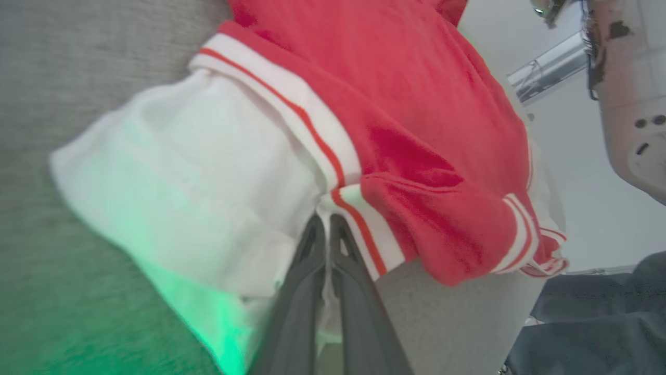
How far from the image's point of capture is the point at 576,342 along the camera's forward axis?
1.584 feet

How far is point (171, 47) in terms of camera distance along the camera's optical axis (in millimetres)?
94

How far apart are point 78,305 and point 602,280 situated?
0.992 meters

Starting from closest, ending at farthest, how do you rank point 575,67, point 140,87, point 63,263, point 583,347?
point 63,263 → point 140,87 → point 583,347 → point 575,67

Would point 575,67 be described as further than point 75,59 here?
Yes

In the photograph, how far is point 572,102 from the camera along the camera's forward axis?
110.6 cm

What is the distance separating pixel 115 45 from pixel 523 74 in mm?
1461

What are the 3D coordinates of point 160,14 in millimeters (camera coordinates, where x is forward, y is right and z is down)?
(96, -67, -65)

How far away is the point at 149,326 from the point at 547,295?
1.008 m

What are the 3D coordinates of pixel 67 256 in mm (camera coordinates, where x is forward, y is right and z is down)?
(63, -69, 20)

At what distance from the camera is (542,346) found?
514 mm

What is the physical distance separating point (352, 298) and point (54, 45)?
4.60 inches

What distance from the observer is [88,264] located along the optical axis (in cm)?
6.5

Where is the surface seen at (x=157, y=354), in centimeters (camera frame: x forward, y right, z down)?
(7.0, -5.0, 5.0)

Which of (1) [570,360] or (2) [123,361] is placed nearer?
(2) [123,361]

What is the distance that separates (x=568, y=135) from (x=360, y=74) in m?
1.460

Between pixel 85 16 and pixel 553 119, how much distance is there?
1.600 meters

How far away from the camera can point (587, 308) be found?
64.2 cm

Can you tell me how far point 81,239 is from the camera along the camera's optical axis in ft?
0.214

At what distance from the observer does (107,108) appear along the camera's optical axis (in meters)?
0.076

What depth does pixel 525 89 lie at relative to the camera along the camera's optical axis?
1.170 m

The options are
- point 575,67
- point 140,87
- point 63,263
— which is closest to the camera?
point 63,263
